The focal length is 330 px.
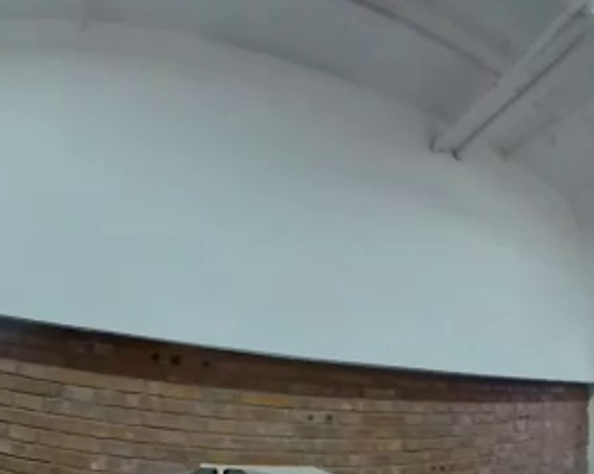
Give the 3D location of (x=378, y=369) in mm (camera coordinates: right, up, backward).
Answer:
(395, -599, -1454)

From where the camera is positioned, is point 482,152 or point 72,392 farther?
point 482,152

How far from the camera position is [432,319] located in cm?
153.4

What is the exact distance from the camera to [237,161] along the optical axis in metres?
1.466

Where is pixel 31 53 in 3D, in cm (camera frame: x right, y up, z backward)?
(-131.2, 105.0, -132.1)

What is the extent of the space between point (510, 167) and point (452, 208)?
1.157 metres

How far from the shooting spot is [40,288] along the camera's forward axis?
0.893 meters

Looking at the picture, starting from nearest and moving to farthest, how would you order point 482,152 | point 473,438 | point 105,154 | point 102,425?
point 102,425
point 105,154
point 473,438
point 482,152

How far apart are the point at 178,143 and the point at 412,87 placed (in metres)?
1.670

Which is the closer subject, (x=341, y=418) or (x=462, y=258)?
(x=341, y=418)

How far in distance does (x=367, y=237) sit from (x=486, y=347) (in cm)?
89.3

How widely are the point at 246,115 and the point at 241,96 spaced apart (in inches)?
5.74

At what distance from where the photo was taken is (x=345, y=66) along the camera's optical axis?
6.822 feet

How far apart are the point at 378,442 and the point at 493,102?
1.922 m

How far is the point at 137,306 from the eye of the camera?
1.012 meters

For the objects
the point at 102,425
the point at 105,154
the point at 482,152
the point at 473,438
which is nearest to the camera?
the point at 102,425

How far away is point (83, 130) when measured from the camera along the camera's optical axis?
48.51 inches

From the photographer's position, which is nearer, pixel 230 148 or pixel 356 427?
pixel 356 427

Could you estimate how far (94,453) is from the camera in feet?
2.741

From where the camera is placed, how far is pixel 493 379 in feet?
5.783

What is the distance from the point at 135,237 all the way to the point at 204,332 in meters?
0.441

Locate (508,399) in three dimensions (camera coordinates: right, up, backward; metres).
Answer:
(1.353, -0.930, -1.764)

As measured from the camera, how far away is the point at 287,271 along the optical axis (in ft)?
4.311
